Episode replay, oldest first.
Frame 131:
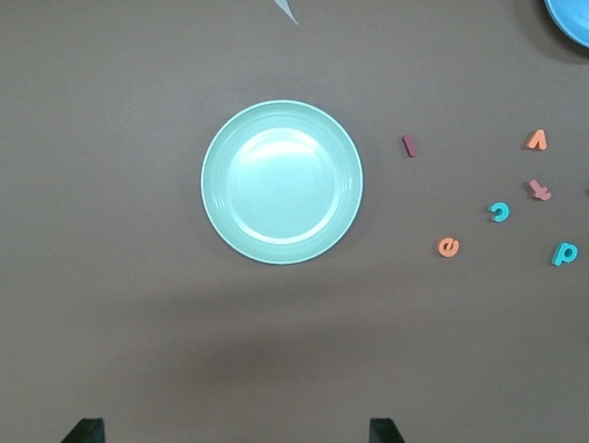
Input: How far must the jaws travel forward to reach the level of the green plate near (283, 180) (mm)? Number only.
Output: 411
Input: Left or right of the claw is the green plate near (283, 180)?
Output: right
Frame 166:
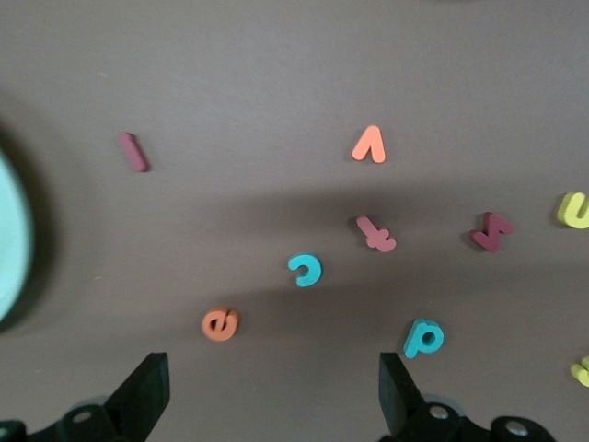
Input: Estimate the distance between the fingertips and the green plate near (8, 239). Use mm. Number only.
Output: 217
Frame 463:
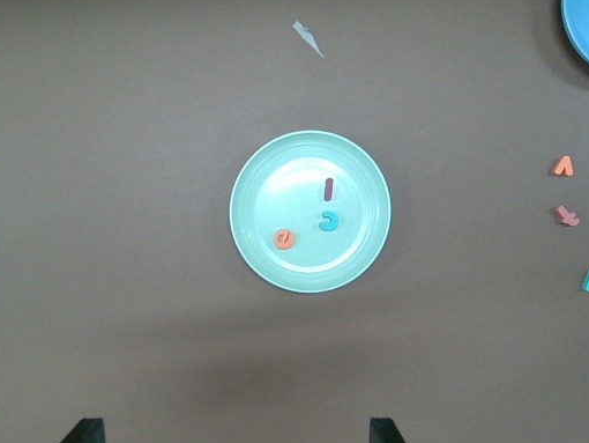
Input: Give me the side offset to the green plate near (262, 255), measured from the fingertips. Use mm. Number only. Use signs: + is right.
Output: 3
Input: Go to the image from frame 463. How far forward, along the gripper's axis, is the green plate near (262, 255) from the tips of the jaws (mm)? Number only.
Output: 404
